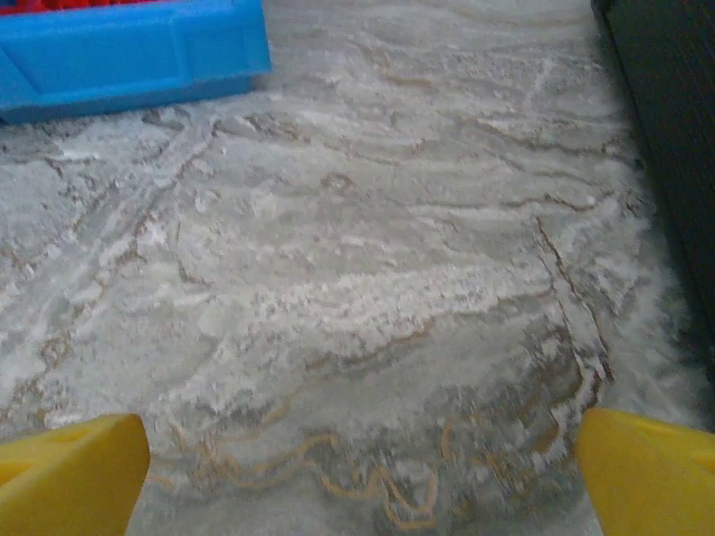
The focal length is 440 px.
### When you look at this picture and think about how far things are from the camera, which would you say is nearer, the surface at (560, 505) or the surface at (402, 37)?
the surface at (560, 505)

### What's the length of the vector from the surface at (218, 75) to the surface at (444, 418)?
~18.8 centimeters

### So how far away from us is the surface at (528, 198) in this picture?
~21.1 centimeters

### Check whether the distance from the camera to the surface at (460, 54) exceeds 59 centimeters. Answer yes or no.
no

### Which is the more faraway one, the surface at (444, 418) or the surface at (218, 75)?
the surface at (218, 75)

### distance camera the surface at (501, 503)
~14.0 centimeters

